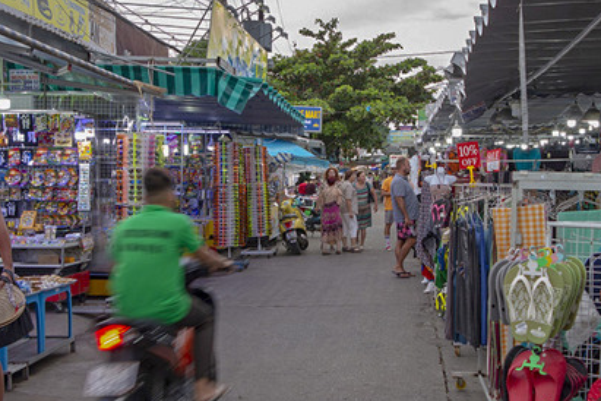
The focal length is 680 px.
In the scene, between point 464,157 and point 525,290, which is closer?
point 525,290

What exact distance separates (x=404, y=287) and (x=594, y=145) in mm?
12119

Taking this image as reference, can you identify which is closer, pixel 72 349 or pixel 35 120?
pixel 72 349

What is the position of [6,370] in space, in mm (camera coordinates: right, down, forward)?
(-2410, 1403, 5902)

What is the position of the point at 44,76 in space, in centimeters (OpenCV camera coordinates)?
(-368, -180, 1017)

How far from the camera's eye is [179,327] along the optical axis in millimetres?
4394

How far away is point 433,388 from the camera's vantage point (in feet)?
18.5

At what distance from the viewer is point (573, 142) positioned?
853 inches

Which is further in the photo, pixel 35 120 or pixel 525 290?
pixel 35 120

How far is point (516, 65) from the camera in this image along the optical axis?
415 inches

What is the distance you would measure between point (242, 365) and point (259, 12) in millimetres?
21375

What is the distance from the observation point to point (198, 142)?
1213 centimetres

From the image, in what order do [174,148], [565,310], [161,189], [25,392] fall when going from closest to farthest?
[565,310], [161,189], [25,392], [174,148]

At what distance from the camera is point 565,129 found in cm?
2394

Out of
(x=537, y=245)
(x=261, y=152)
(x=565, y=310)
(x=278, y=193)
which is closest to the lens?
(x=565, y=310)

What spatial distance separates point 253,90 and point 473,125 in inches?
481

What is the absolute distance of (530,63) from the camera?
1013 centimetres

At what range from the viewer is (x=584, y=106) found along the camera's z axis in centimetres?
1573

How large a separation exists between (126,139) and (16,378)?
161 inches

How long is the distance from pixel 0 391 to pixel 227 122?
41.4 feet

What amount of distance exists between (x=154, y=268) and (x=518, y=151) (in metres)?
7.77

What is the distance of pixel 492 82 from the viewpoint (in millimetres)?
12261

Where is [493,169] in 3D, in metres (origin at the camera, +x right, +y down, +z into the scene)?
(2.51, -0.41, 8.59)
